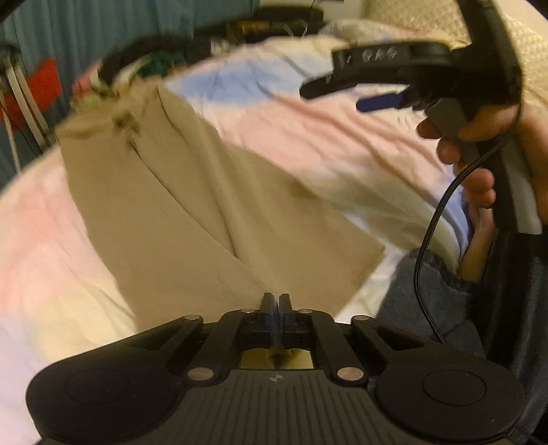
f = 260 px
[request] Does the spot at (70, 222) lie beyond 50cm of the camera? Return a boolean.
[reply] false
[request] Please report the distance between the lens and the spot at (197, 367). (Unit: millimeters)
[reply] 61mm
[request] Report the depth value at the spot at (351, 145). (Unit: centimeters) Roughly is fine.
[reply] 31cm
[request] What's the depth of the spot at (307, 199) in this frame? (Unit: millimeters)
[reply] 263mm
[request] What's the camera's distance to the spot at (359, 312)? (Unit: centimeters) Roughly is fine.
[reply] 21cm
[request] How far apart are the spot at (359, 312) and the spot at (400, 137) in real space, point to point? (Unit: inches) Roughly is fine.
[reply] 11in
